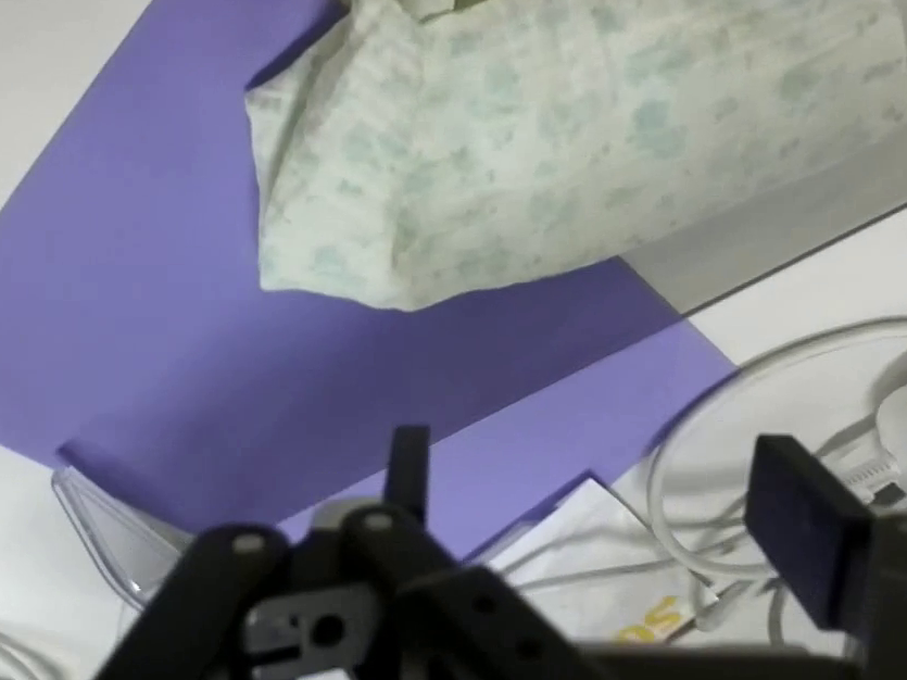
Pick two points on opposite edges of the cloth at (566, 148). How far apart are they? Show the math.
Real size ≈ 26.8 cm
Edge pixels: (254, 148), (861, 148)
Size in the image = 861 - 254 = 607 px
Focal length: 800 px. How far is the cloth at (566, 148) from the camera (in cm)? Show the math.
Distance = focal length · real size / size in the image = 800 · 26.8 / 607 = 35.3 cm
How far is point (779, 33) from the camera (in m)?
0.33
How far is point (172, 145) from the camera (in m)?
0.32
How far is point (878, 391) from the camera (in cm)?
44.6
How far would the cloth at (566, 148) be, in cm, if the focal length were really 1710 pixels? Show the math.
Distance = focal length · real size / size in the image = 1710 · 26.8 / 607 = 75.5 cm
